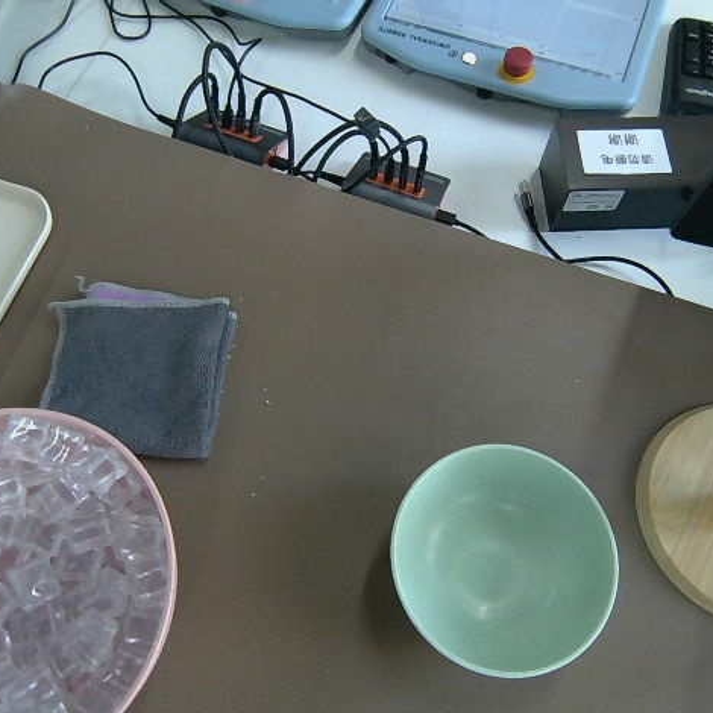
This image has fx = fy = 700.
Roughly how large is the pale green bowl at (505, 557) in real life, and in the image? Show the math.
True span ≈ 13.2 cm
Edges: (505, 445), (505, 675)
Apparent span = 675 - 445 = 230 px
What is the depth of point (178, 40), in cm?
78.2
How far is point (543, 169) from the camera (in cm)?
69.4
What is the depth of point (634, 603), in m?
0.46
